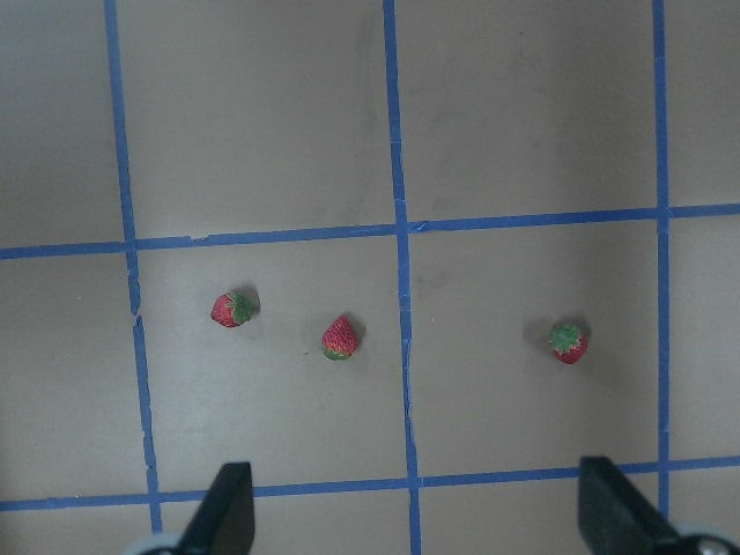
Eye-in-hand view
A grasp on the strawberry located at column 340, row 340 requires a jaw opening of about 35 millimetres.
